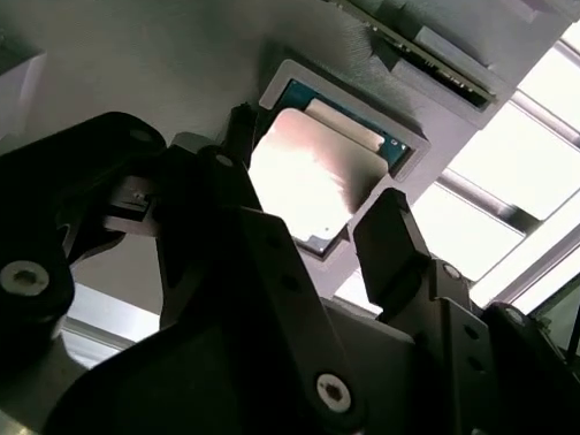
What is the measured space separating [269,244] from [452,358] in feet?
0.13

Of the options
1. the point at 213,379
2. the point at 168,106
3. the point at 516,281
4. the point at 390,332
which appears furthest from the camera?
the point at 516,281

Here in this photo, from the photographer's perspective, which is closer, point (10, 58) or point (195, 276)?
point (195, 276)

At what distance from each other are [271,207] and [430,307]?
0.07 metres

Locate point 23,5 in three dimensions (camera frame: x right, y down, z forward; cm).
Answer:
(-8.2, -6.6, 13.5)

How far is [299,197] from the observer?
160 millimetres

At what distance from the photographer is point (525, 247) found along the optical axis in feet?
0.66

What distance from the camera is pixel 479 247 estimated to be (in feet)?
0.66

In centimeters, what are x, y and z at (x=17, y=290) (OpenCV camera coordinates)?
(-3.8, 1.0, 6.2)

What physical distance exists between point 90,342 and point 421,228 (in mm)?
172

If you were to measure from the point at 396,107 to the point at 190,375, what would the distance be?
4.74 inches

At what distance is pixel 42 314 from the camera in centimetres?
6.1

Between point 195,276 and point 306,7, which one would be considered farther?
point 306,7

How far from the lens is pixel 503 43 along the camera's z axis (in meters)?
0.14

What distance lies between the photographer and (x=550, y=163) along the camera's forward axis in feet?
0.58

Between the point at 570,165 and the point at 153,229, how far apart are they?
0.525 feet

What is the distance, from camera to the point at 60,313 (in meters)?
0.06

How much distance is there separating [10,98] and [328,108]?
101 mm

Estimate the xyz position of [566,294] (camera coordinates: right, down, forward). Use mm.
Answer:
(665, 184, 1112)

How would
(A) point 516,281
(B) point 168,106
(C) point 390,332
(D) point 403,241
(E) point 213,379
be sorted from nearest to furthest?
(E) point 213,379, (C) point 390,332, (D) point 403,241, (B) point 168,106, (A) point 516,281

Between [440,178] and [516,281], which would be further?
[516,281]

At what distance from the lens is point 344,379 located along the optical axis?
0.07 metres

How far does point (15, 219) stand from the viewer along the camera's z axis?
7.2cm
